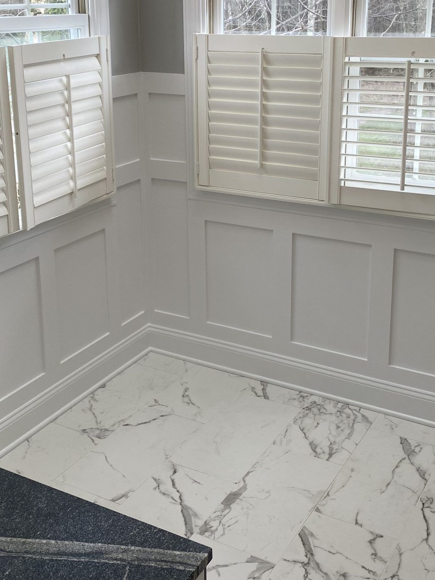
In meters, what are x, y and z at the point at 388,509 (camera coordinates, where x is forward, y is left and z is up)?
(2.66, -0.57, -0.73)

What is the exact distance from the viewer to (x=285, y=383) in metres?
3.44

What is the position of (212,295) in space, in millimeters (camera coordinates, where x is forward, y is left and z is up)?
(3527, 24, -23)

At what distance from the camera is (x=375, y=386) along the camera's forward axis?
10.6ft

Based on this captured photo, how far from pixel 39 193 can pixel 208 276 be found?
3.30 ft

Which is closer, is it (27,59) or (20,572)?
(20,572)

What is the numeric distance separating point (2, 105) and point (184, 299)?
55.0 inches

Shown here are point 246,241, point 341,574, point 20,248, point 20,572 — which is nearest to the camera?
point 20,572

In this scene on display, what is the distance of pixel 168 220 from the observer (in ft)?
11.5

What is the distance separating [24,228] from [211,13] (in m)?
1.23

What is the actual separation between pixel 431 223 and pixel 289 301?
721mm

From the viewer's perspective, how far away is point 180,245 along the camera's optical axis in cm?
353

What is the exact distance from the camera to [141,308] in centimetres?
366

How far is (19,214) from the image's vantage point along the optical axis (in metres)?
2.71

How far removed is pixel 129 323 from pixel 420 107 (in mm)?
1645

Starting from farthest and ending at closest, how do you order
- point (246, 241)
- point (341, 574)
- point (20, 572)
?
point (246, 241) > point (341, 574) > point (20, 572)

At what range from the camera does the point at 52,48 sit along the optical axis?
8.78ft

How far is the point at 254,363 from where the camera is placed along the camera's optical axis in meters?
3.49

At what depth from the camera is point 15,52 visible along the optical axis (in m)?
2.51

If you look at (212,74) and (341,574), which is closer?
(341,574)

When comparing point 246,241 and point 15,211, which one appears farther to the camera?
point 246,241

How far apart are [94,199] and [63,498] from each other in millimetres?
1578

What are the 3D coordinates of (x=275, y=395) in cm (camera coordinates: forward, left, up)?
(337, -25, -45)
